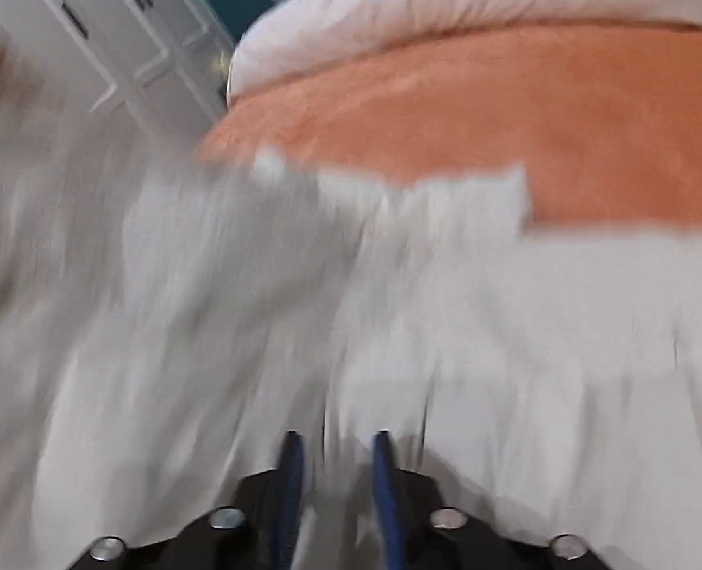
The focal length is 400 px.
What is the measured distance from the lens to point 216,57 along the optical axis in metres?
1.832

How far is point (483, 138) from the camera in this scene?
0.392m

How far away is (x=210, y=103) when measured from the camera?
1775mm

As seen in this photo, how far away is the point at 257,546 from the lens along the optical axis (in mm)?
66

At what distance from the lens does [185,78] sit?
1.626 meters

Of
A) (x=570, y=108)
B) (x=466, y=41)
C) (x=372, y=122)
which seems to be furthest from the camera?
(x=466, y=41)

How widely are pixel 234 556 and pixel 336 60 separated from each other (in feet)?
3.474

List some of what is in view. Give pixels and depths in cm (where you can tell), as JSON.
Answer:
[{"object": "cloth", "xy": [567, 318]}, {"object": "orange bed", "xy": [632, 129], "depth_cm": 30.9}]

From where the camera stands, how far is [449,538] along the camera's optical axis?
0.065m

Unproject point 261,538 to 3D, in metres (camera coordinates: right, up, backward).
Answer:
(-0.018, -0.051, -0.068)

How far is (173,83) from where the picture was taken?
1.560m

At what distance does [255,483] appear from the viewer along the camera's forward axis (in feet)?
0.292

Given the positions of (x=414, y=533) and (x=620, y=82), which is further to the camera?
(x=620, y=82)

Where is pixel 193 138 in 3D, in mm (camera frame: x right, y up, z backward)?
(-709, 692, -1664)

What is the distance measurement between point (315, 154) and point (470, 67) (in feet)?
0.984

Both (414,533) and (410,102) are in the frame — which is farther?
(410,102)

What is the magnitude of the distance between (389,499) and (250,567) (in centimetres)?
3.7

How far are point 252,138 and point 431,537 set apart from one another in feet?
2.530
